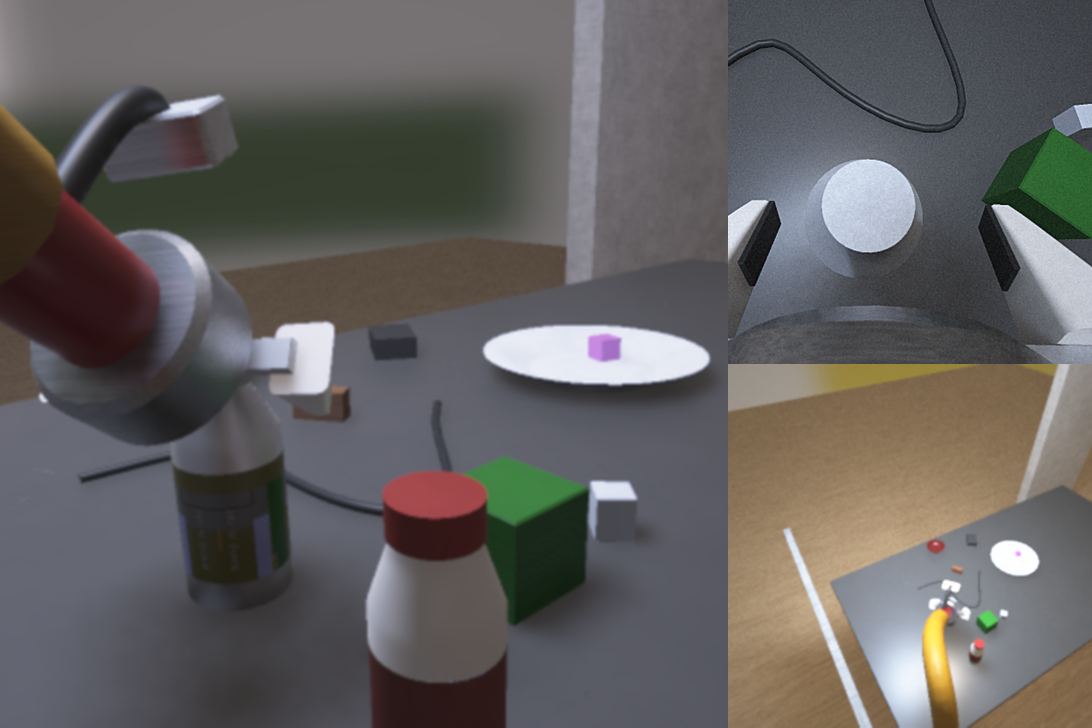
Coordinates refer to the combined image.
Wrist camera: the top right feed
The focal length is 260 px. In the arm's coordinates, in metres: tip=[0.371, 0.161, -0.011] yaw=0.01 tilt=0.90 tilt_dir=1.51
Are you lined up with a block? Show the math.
Block: at (1055, 185)
Where the gripper would land if lowered straight down: (875, 219)
Gap right in the image ≈ 0.116 m
Gap up in the image ≈ 0.027 m
Image right, in the arm's axes = (cos(yaw), sin(yaw)) = (cos(0.01), sin(0.01)) = (1.000, 0.010)
Image up, in the arm's axes = (-sin(yaw), cos(yaw)) = (-0.010, 1.000)
Move = gap right * image right + gap up * image up = 0.116 * (1.000, 0.010) + 0.027 * (-0.010, 1.000) = (0.116, 0.028) m
New position = tip + move = (0.371, 0.161) + (0.116, 0.028) = (0.487, 0.189) m
Length of the move = sqrt(0.116^2 + 0.028^2) = 0.119 m
Lined up (within 0.02 m)? 0.119 >= 0.02, so no
